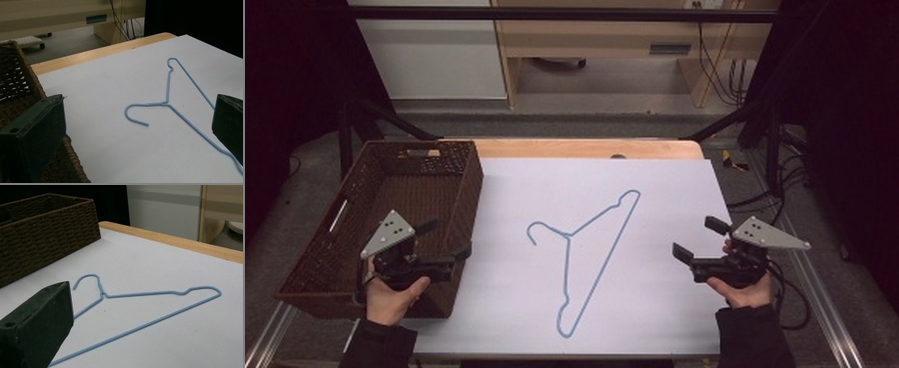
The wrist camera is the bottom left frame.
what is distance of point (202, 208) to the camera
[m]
approx. 1.363 metres
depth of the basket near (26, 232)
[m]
approx. 0.454 metres
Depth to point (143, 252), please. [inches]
approx. 19.4 inches
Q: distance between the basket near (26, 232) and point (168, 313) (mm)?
approx. 365 millimetres
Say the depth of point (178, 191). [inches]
approx. 55.7 inches
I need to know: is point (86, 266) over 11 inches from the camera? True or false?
true
